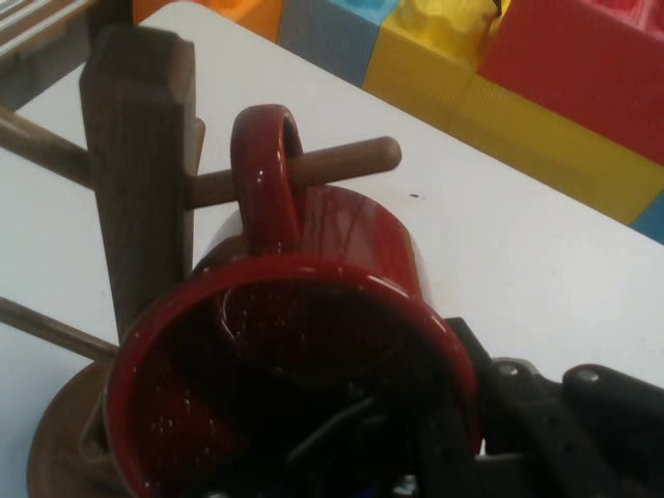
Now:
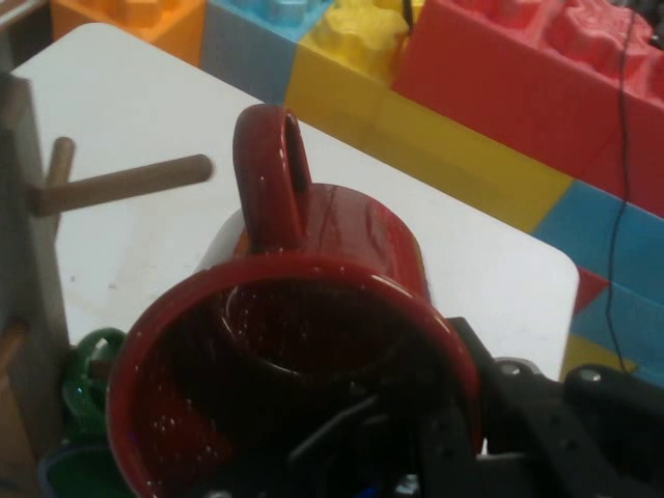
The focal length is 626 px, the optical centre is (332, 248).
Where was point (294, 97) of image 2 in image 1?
[372, 80]
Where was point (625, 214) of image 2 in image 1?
out of view
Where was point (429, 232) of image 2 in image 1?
[531, 228]
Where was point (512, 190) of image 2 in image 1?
[604, 183]
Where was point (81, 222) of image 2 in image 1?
hidden
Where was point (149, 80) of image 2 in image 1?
[238, 61]
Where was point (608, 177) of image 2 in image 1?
out of view
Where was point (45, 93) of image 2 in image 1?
hidden
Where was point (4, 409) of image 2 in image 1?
hidden
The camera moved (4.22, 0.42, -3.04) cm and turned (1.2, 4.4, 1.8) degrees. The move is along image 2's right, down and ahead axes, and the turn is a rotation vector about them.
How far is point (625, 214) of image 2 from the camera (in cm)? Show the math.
Match in image 1: out of view, so can't triangulate
Depth by eye ≈ 97.1 cm
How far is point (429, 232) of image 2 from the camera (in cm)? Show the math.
Match in image 1: (531, 228)
Lens distortion: small
With the camera's turn undone = (531, 228) rotated by (-1.2, -4.4, -1.8) degrees = (479, 236)
Disparity in x = 479 − 429 = 50 px
Pixels from centre = 479 − 332 = 147 px
Depth = (focal length × move right − pixels from centre × move ahead) / disparity = (626 × 4.22 − 147 × (-3.04)) / 50 = (2641.72 − (-446.88)) / 50 = 3088.6 / 50 = 61.8 cm
